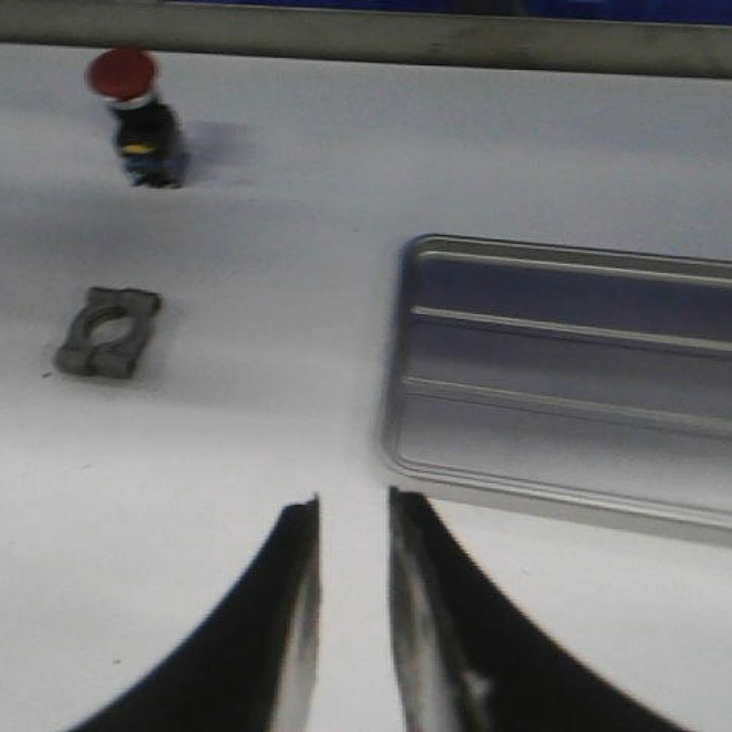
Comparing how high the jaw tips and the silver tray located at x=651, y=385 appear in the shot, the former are lower.
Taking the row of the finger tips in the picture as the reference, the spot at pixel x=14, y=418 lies above it.
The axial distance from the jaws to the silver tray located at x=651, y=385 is 0.25 meters.
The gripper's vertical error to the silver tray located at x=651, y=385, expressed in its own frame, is 0.08 meters down.
